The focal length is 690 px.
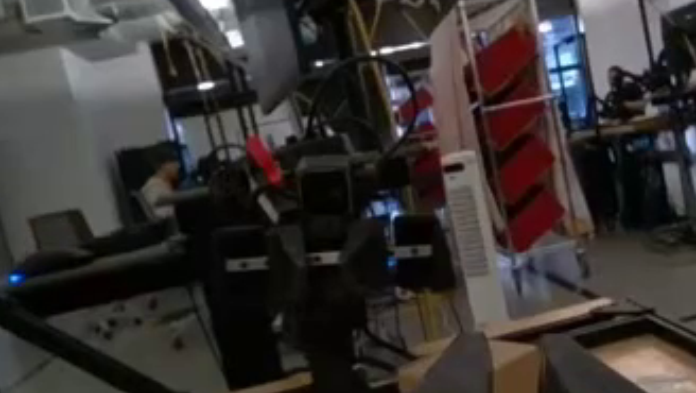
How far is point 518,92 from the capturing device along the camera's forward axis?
4.379 metres

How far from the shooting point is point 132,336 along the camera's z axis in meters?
3.802

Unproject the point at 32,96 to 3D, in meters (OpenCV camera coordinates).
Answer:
(-2.210, -0.693, 5.283)

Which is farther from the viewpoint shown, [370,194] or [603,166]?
[603,166]

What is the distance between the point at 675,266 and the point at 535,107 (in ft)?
4.345

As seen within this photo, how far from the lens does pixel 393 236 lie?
592 mm

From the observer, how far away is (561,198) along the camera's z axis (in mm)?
4522

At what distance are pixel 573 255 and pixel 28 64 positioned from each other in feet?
13.559

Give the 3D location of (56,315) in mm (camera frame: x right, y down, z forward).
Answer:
(-457, 191, 1149)

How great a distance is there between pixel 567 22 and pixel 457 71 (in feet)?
5.540

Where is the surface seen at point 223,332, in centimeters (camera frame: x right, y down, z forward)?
(-20.2, 22.7, 116.9)

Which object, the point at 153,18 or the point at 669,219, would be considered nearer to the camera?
the point at 669,219

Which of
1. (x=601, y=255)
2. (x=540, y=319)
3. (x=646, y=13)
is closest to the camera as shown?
(x=540, y=319)

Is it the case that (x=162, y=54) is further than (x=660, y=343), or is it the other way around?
(x=162, y=54)

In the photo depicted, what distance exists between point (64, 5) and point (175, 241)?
384.7 centimetres

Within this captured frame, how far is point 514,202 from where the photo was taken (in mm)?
4451

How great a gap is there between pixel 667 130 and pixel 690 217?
62.6 cm

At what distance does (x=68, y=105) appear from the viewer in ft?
17.314

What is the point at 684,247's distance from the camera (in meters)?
4.295

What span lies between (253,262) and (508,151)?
13.149 ft

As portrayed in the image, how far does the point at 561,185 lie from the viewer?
4508 millimetres

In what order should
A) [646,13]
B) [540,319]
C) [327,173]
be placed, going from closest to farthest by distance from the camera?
[327,173] < [540,319] < [646,13]

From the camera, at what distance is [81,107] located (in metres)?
5.278
